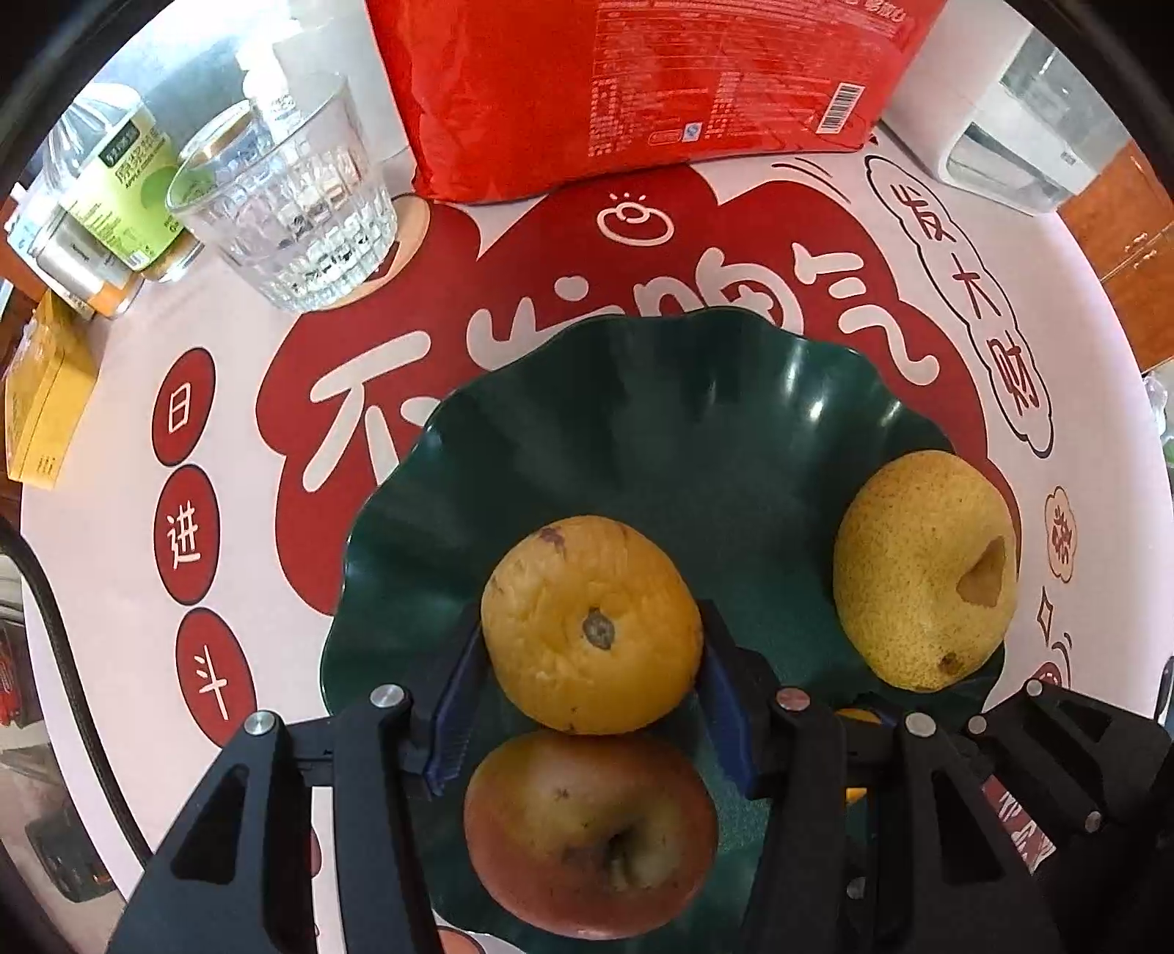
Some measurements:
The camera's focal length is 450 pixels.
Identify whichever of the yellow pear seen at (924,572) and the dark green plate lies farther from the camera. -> The dark green plate sits farther back.
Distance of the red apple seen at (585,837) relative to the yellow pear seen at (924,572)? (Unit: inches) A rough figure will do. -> They're about 4 inches apart.
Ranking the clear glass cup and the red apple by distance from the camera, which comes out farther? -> I'd go with the clear glass cup.
